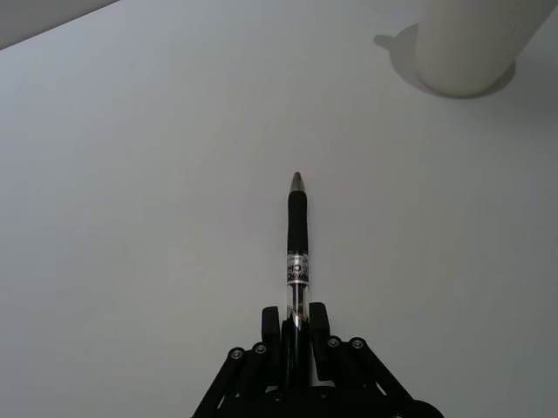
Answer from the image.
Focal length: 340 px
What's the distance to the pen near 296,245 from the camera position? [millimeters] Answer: 183 millimeters
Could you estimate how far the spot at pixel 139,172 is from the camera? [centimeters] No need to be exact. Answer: 21 centimeters
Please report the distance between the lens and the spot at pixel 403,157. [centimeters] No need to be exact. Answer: 21 centimeters
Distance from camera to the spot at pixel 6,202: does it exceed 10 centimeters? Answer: Yep
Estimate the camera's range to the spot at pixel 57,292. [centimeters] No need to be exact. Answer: 18 centimeters
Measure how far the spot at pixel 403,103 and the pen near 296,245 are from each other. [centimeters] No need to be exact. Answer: 13 centimeters
